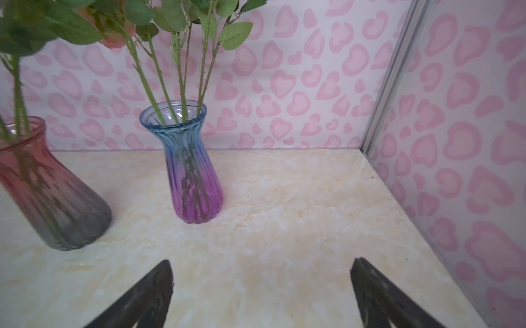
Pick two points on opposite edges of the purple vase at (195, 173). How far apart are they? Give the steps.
Real span ≈ 20.1 cm
Opposite edges: (174, 117), (213, 217)
Span in the image = √((213 - 174)² + (217 - 117)²) = 107 px
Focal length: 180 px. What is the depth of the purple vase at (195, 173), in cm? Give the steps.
Distance = focal length · real span / span in the image = 180 · 20.1 / 107 = 33.8 cm
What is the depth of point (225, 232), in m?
0.381
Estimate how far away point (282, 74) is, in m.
0.512
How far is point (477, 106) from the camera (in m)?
0.333
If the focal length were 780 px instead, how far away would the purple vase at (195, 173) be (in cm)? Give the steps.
Distance = focal length · real span / span in the image = 780 · 20.1 / 107 = 146.5 cm
